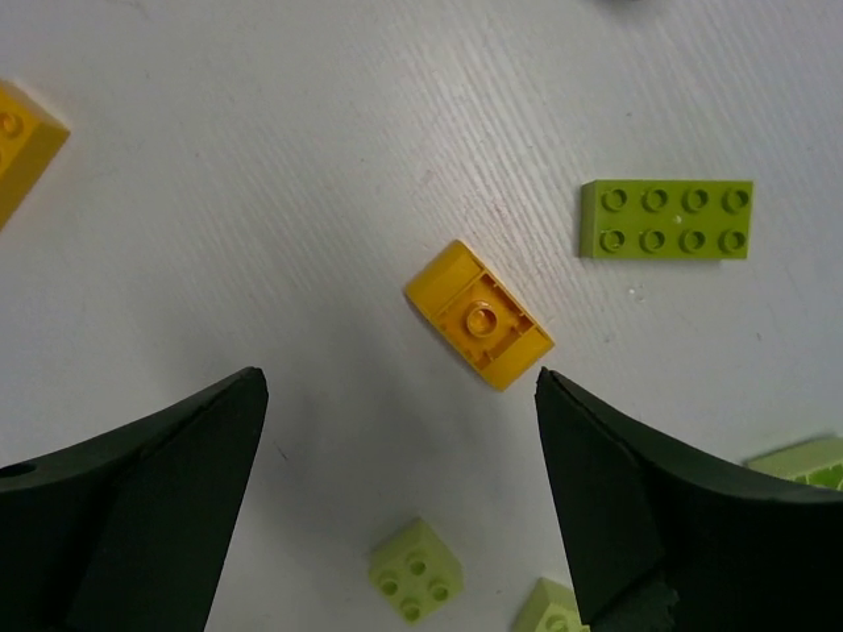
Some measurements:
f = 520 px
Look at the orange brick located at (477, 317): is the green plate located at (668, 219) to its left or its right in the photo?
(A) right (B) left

A

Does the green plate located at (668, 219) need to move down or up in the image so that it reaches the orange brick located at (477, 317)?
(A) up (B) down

B

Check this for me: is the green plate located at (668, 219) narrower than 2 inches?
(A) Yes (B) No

A

